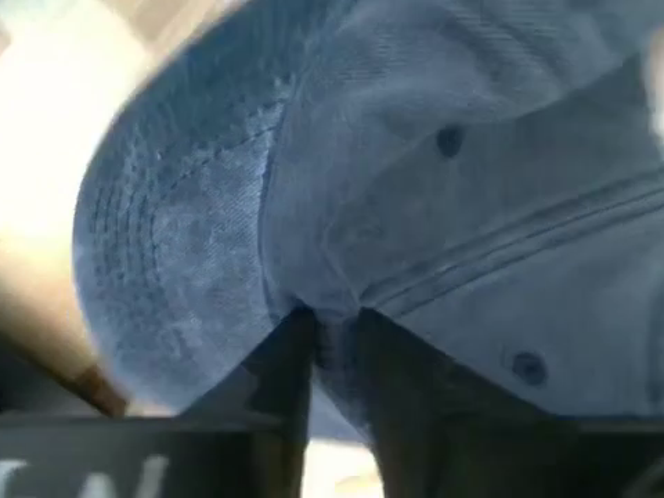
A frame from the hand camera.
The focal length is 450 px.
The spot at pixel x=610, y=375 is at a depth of 6in.
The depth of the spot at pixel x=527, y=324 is 5in.
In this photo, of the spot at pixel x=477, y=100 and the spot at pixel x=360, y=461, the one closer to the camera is the spot at pixel x=477, y=100.
